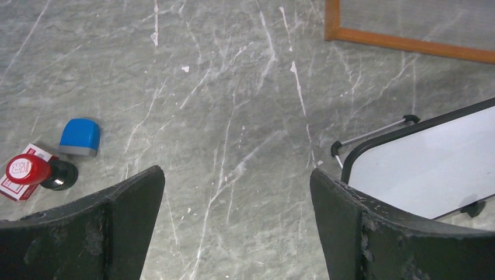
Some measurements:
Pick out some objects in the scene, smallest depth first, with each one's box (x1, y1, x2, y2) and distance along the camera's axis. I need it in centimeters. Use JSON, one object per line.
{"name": "small whiteboard", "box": [342, 99, 495, 219], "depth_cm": 24.8}
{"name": "red and black marker", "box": [6, 154, 78, 190], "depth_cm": 28.0}
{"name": "red and white box", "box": [0, 144, 58, 201], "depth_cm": 32.9}
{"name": "blue whiteboard eraser", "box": [58, 118, 100, 157], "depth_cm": 34.7}
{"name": "wooden frame", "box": [325, 0, 495, 64], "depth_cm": 41.2}

